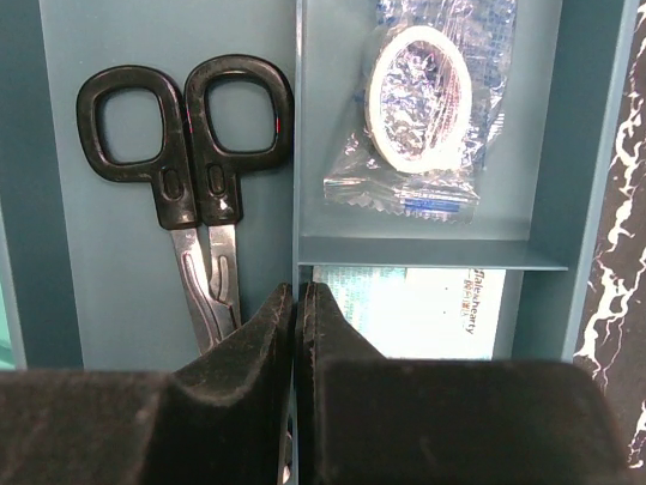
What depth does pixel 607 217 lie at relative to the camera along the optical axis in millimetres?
305

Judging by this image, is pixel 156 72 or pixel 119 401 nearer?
pixel 119 401

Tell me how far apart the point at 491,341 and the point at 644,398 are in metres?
0.25

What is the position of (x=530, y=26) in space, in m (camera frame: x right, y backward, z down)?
(0.056, -0.125, -0.058)

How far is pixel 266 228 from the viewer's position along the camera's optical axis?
0.469 feet

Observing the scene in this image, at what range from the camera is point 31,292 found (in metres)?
0.13

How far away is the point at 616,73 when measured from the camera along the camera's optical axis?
115mm

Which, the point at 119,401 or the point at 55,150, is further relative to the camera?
the point at 55,150

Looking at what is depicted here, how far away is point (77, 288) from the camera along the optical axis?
0.15m

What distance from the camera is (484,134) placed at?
132 mm

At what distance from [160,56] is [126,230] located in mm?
52

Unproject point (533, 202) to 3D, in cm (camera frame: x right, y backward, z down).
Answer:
(6.4, -14.3, -1.2)

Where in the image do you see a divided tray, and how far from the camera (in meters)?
(96, 6), 0.123 meters

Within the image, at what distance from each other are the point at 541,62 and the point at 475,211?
0.04 metres

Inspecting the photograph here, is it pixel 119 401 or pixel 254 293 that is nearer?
pixel 119 401

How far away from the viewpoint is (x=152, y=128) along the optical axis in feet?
0.44

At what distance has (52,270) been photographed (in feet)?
0.45

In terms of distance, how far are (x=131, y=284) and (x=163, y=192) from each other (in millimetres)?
35
